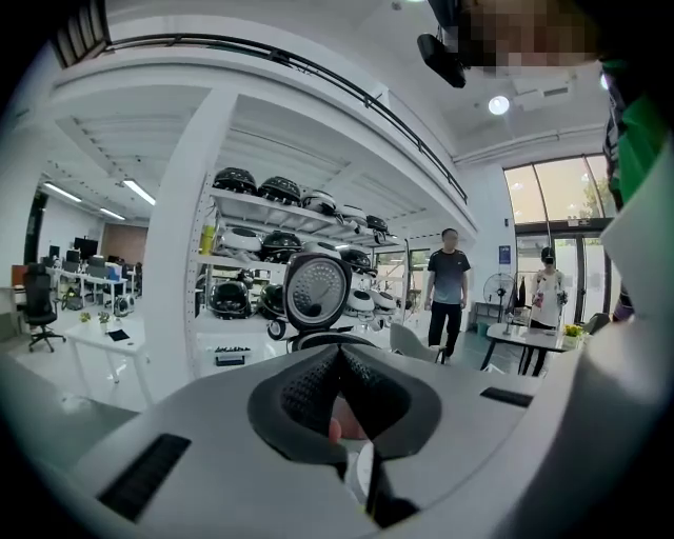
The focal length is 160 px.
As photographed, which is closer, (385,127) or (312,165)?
(385,127)

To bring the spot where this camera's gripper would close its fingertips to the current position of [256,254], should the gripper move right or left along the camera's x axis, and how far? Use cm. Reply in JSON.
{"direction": "left", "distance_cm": 54.9}

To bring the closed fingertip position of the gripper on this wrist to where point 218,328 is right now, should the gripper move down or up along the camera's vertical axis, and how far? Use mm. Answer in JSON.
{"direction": "down", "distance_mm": 334}

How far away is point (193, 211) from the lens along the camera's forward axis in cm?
71.9

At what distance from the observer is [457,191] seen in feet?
10.766

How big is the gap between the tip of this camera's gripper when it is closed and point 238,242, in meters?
1.040

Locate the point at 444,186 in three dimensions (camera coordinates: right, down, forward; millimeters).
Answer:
(1715, -1286, 2064)

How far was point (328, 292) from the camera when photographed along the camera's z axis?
57.8 centimetres

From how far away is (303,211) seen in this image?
1111mm

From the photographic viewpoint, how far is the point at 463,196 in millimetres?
3515

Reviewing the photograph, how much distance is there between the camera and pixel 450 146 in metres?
3.204

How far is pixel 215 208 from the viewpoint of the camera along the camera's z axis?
3.406 ft

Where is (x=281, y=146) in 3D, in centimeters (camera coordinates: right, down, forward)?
(-65.8, -147.7, 160.5)

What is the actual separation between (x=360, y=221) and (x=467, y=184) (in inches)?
184.43

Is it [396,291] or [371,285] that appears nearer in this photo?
[371,285]

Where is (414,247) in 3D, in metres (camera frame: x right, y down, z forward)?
(2.809, -0.731, 5.351)

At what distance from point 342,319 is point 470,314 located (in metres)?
3.897

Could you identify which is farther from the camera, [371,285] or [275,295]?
[371,285]

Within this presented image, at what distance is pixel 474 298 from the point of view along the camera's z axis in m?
3.350

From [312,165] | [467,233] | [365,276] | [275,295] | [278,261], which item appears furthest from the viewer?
[467,233]

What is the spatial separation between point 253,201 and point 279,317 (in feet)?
2.684

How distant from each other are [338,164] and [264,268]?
5.863 feet

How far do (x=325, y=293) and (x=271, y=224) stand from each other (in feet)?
4.137

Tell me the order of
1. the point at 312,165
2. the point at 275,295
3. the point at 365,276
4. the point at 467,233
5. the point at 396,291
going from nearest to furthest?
the point at 275,295 → the point at 365,276 → the point at 312,165 → the point at 467,233 → the point at 396,291

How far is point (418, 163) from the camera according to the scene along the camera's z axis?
1.703m

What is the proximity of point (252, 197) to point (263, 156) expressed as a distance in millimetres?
1405

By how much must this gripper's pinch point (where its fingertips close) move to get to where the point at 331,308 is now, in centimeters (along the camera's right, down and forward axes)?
(-2.6, 10.2, 48.4)
